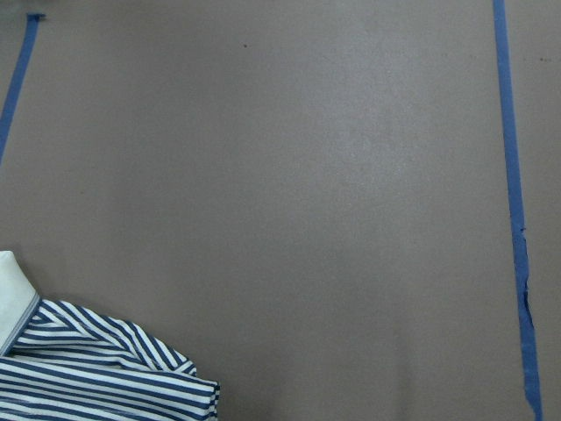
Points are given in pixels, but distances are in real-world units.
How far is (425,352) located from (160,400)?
0.176 meters

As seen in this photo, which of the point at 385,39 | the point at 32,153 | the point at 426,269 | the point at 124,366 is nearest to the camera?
the point at 124,366

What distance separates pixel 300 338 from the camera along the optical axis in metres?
0.278

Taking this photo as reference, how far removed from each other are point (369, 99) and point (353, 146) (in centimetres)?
4.4

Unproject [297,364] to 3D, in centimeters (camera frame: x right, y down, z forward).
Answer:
(1.1, 10.5, 27.3)

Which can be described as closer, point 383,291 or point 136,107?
point 383,291

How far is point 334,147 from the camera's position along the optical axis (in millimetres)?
317

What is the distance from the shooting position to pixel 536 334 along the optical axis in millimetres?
277

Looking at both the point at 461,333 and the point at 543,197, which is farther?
the point at 543,197

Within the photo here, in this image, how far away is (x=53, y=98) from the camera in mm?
330

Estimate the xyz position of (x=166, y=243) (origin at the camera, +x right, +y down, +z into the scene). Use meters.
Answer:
(-0.084, 0.025, 0.296)

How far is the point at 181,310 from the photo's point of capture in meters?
0.283

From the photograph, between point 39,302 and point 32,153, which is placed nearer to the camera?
point 39,302

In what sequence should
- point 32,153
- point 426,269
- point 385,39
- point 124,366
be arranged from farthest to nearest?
point 385,39, point 32,153, point 426,269, point 124,366

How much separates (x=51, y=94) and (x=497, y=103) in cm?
36.3

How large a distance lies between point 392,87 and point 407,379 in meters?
0.222

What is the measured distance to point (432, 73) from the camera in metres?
0.334

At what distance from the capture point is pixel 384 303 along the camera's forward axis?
284 millimetres

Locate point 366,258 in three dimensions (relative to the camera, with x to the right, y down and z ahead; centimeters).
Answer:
(6.2, 3.5, 29.3)

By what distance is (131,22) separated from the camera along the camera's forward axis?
351mm

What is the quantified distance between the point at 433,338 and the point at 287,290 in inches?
4.11

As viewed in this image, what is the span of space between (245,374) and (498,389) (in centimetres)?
16.8

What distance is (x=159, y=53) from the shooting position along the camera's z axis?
34.2cm
